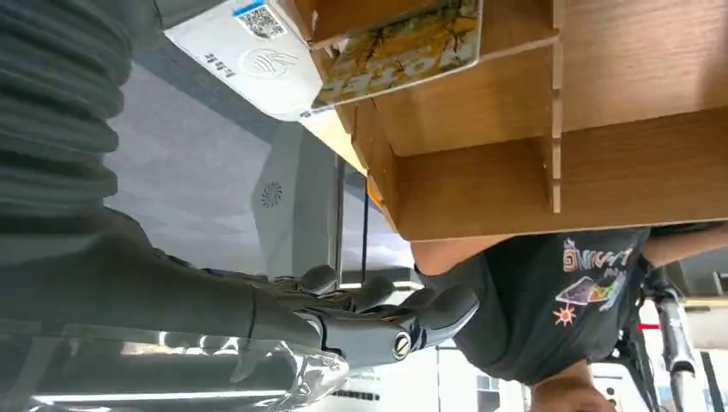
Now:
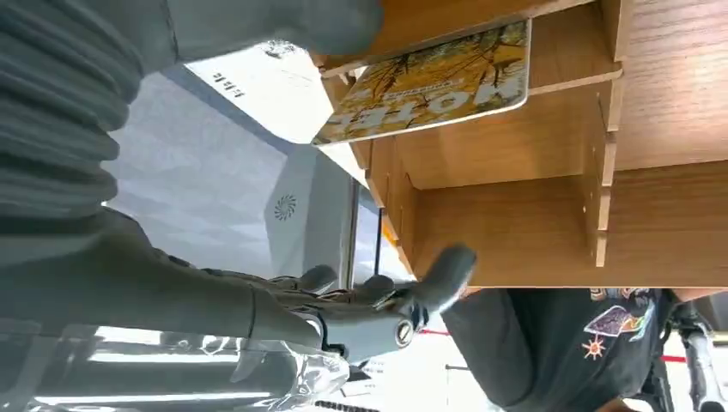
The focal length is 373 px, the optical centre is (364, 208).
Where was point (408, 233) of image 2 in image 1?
[391, 196]
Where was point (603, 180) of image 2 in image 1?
[553, 133]
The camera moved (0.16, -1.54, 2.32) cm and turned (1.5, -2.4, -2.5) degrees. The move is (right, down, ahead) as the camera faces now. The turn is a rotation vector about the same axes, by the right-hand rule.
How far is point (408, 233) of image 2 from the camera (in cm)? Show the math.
Same point in image 1: (391, 196)
Lens distortion: small
Corrected for the turn = (391, 196) rotated by (-1.5, 2.4, 2.5) degrees = (407, 207)
Disparity in y = 207 - 233 = -26 px
Pixels from centre = 207 - 208 = -1 px
Depth = (focal length × move down - pixels from centre × move ahead) / disparity = (373 × (-1.54) - (-1) × 2.32) / (-26) = (-574.42 - (-2.32)) / (-26) = -572.1 / (-26) = 22.0 cm
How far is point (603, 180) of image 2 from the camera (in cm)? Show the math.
Same point in image 1: (553, 133)
Lens distortion: small
Corrected for the turn = (553, 133) rotated by (-1.5, 2.4, 2.5) degrees = (575, 150)
Disparity in y = 150 - 180 = -30 px
Pixels from centre = 150 - 208 = -58 px
Depth = (focal length × move down - pixels from centre × move ahead) / disparity = (373 × (-1.54) - (-58) × 2.32) / (-30) = (-574.42 - (-134.56)) / (-30) = -439.86 / (-30) = 14.7 cm
